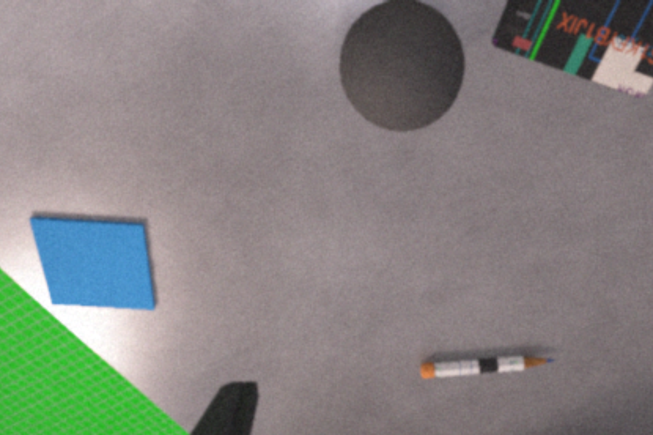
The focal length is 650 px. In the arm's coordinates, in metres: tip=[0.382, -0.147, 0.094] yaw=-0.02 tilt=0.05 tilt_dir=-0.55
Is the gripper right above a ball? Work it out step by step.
Ball: at (402, 65)
Going straight down, the gripper lands at: (423, 94)
Offset right in the image ~ -0.008 m
Offset up in the image ~ 0.012 m
Image right, in the arm's axes = (cos(yaw), sin(yaw)) = (cos(-0.02), sin(-0.02)) = (1.000, -0.020)
Image up, in the arm's axes = (-sin(yaw), cos(yaw)) = (0.020, 1.000)
Move = offset right * image right + offset up * image up = -0.008 * (1.000, -0.020) + 0.012 * (0.020, 1.000) = (-0.008, 0.012) m
Target = tip + move = (0.382, -0.147) + (-0.008, 0.012) = (0.374, -0.135) m
Distance to move = sqrt((-0.008)**2 + 0.012**2) = 0.014 m
Lined up (within 0.02 m)? 0.014 < 0.02, so yes
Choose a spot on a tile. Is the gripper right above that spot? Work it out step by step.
Tile: at (95, 262)
Going straight down, the gripper lands at: (423, 94)
Offset right in the image ~ -0.178 m
Offset up in the image ~ -0.110 m
Image right, in the arm's axes = (cos(yaw), sin(yaw)) = (cos(-0.02), sin(-0.02)) = (1.000, -0.020)
Image up, in the arm's axes = (-sin(yaw), cos(yaw)) = (0.020, 1.000)
Move = offset right * image right + offset up * image up = -0.178 * (1.000, -0.020) + (-0.110) * (0.020, 1.000) = (-0.180, -0.106) m
Target = tip + move = (0.382, -0.147) + (-0.180, -0.106) = (0.202, -0.253) m
Distance to move = sqrt((-0.180)**2 + (-0.106)**2) = 0.209 m
Lined up (within 0.02 m)? 0.209 >= 0.02, so no
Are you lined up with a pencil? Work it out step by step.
Pencil: at (480, 366)
Going straight down, the gripper lands at: (423, 94)
Offset right in the image ~ 0.046 m
Offset up in the image ~ -0.197 m
Image right, in the arm's axes = (cos(yaw), sin(yaw)) = (cos(-0.02), sin(-0.02)) = (1.000, -0.020)
Image up, in the arm's axes = (-sin(yaw), cos(yaw)) = (0.020, 1.000)
Move = offset right * image right + offset up * image up = 0.046 * (1.000, -0.020) + (-0.197) * (0.020, 1.000) = (0.042, -0.198) m
Target = tip + move = (0.382, -0.147) + (0.042, -0.198) = (0.424, -0.345) m
Distance to move = sqrt(0.042**2 + (-0.198)**2) = 0.202 m
Lined up (within 0.02 m)? 0.202 >= 0.02, so no
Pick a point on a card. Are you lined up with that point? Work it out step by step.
Card: at (597, 37)
Going straight down, the gripper lands at: (423, 94)
Offset right in the image ~ 0.089 m
Offset up in the image ~ 0.007 m
Image right, in the arm's axes = (cos(yaw), sin(yaw)) = (cos(-0.02), sin(-0.02)) = (1.000, -0.020)
Image up, in the arm's axes = (-sin(yaw), cos(yaw)) = (0.020, 1.000)
Move = offset right * image right + offset up * image up = 0.089 * (1.000, -0.020) + 0.007 * (0.020, 1.000) = (0.089, 0.005) m
Target = tip + move = (0.382, -0.147) + (0.089, 0.005) = (0.471, -0.142) m
Distance to move = sqrt(0.089**2 + 0.005**2) = 0.089 m
Lined up (within 0.02 m)? 0.089 >= 0.02, so no
